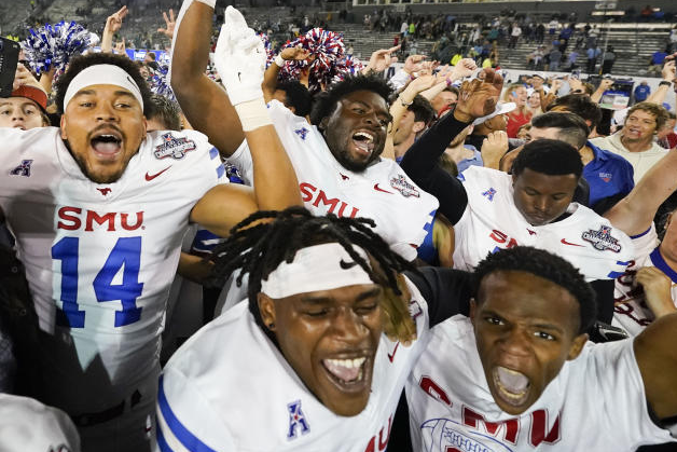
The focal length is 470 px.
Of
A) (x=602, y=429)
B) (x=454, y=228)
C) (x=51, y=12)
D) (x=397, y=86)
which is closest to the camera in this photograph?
(x=602, y=429)

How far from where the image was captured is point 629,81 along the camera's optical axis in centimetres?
1689

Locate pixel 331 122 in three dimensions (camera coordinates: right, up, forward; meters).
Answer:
(-0.05, 0.68, 3.09)

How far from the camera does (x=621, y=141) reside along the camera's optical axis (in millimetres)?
5112

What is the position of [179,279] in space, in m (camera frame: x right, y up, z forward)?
(-1.12, -0.38, 3.30)

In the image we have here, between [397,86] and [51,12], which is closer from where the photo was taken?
[397,86]

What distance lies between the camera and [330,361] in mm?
1468

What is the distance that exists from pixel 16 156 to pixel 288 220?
4.54 ft

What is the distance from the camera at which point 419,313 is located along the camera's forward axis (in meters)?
1.89

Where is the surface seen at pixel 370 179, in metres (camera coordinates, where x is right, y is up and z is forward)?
(0.20, 0.30, 3.01)

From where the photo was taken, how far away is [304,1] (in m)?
43.3

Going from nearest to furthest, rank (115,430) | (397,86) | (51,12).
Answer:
1. (115,430)
2. (397,86)
3. (51,12)

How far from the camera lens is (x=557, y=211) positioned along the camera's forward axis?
9.68 feet

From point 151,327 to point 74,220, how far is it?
658 millimetres

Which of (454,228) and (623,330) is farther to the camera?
(454,228)

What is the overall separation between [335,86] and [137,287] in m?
1.93

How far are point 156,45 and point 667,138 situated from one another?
32645 millimetres

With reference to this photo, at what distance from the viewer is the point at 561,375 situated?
176 centimetres

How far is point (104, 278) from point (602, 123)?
720 centimetres

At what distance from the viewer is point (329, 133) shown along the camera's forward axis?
308 cm

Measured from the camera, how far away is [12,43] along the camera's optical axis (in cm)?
323

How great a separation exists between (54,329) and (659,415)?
8.38 ft
